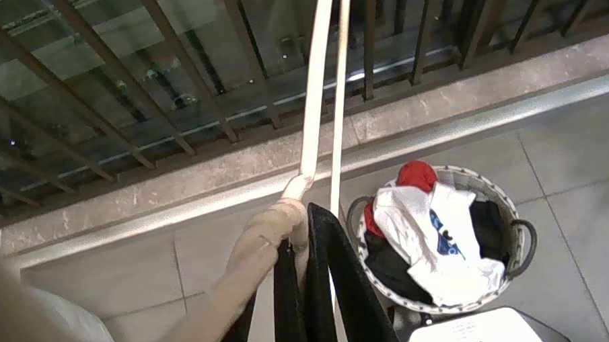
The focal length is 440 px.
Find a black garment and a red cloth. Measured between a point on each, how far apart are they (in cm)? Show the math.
Black garment: pixel (389, 268), depth ~ 103.5 cm
Red cloth: pixel (416, 175), depth ~ 102.7 cm
Difference in the image plane ~ 22.7 cm
Depth difference = 103.5 - 102.7 = 0.8 cm
Straight-line distance = sqrt(difference in the image plane**2 + depth difference**2) = sqrt(22.7**2 + 0.8**2) = 22.7 cm
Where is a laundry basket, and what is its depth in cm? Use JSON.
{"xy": [463, 179], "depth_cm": 106.0}
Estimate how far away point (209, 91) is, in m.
1.042
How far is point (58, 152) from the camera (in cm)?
117.7
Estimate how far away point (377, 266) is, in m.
1.044
